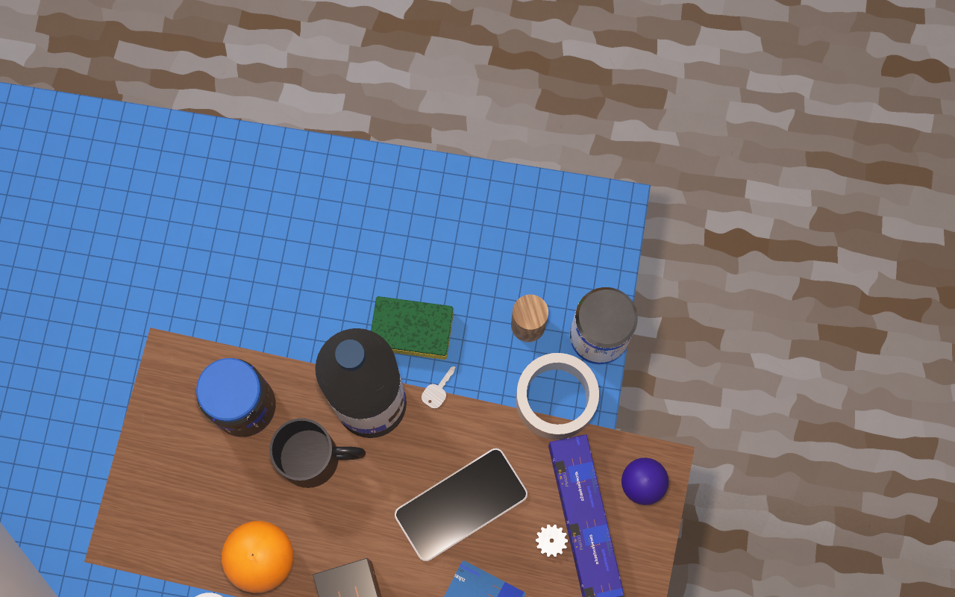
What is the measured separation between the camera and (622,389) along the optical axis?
271.6 cm

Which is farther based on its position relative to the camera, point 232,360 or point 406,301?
point 406,301

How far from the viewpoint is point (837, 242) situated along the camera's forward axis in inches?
109.63

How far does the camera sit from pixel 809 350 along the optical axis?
2735 mm

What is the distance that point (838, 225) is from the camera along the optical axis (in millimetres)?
2793

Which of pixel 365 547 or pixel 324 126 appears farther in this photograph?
pixel 324 126

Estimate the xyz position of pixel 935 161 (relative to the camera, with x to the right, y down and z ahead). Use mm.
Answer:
(907, -271, 2824)

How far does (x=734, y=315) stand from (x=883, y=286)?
0.297 m

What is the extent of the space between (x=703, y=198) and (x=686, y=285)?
0.182 meters

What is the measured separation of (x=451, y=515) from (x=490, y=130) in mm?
1259

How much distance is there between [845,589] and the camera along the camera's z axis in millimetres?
2630

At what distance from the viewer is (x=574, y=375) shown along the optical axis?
5.822 ft

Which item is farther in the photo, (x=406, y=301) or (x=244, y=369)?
(x=406, y=301)

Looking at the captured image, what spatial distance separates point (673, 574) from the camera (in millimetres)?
2636

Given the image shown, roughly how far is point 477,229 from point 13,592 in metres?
0.704

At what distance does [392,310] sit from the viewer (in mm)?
1767

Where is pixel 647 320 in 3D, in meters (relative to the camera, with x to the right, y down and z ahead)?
(0.327, 0.042, 2.748)
